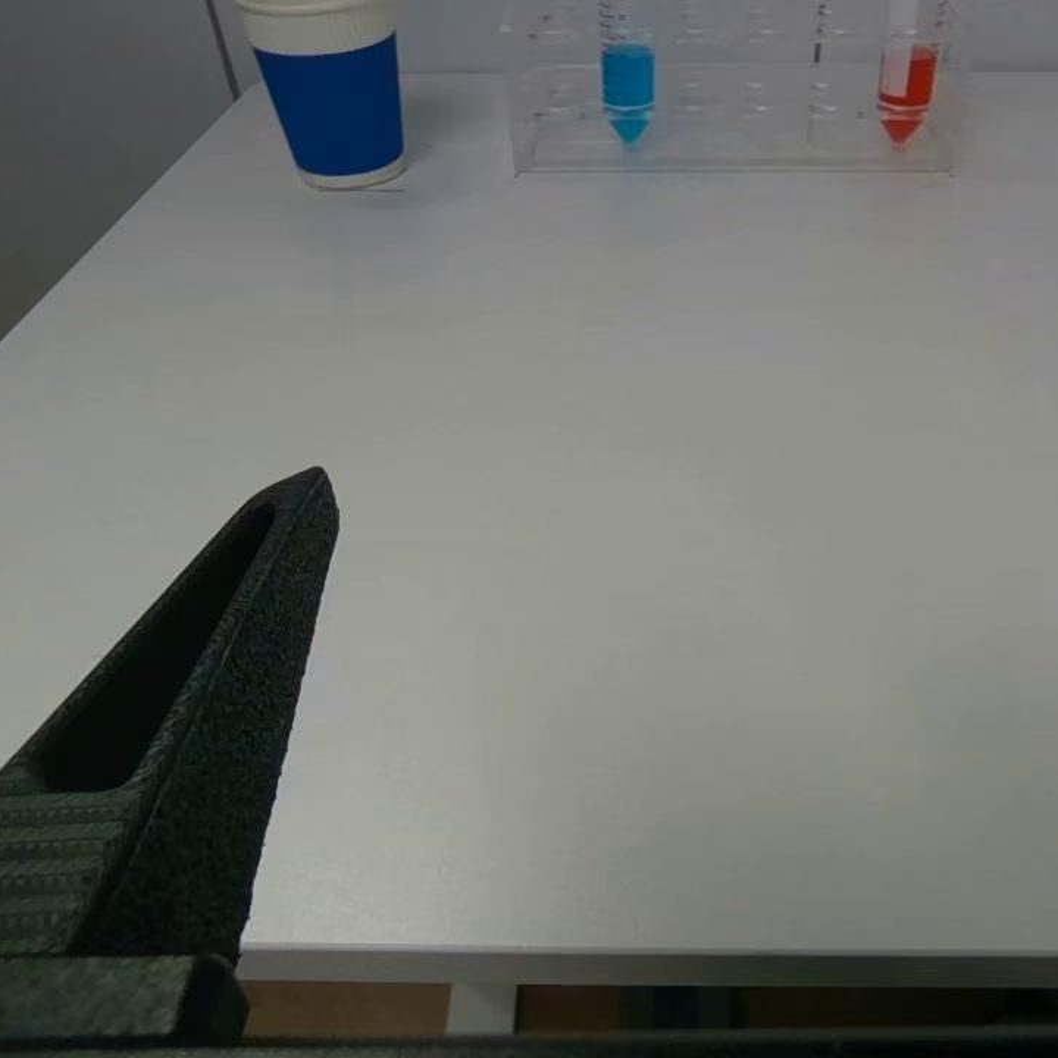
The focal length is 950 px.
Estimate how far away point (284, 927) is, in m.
0.215
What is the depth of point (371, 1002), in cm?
22.3
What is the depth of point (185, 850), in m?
0.078
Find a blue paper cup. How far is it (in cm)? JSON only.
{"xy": [325, 108], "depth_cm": 48.3}
